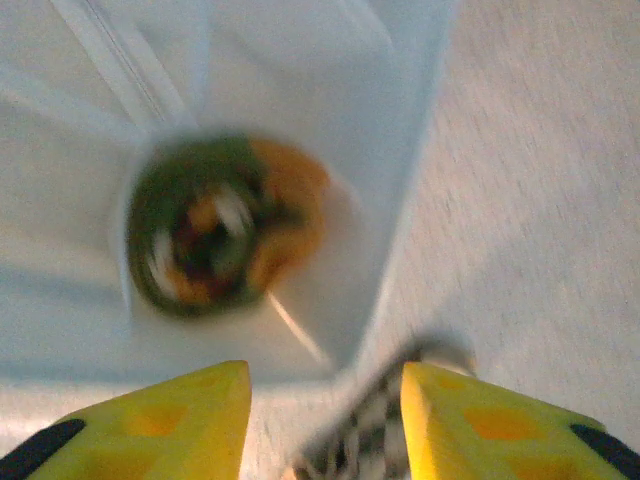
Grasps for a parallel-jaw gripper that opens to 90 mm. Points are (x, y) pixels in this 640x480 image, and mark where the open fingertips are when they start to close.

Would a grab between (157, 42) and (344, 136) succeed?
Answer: No

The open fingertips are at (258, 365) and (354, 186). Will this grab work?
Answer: No

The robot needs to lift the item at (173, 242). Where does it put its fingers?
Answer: [[163, 329], [273, 130]]

